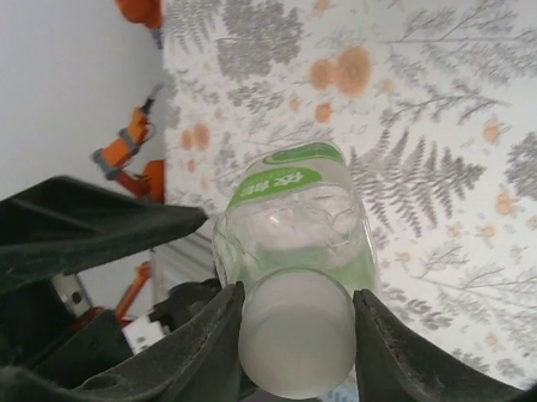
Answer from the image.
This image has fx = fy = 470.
On the screen, to get to the labelled bottle, which vertical direction does the white cap seen at (298, 321) need to take?
Answer: up
Would the white cap seen at (298, 321) turn out narrow enough for fingers spreading to 60 mm? Write 1 for yes and 0 for no.
Answer: 1
